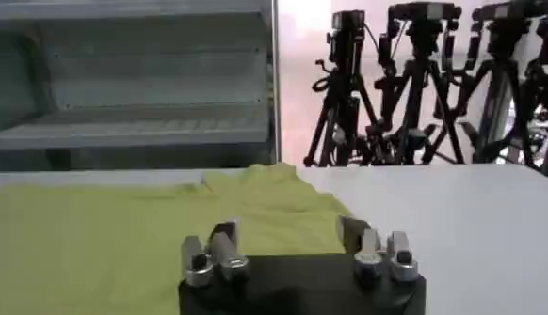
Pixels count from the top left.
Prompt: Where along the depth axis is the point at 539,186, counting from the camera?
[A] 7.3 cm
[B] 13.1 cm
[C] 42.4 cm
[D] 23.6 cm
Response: C

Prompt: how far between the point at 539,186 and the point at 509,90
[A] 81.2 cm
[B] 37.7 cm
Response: A

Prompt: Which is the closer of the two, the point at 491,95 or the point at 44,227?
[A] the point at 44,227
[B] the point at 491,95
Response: A

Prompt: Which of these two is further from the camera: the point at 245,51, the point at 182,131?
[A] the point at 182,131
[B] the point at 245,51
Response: B

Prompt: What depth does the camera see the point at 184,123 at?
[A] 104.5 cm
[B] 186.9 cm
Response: A

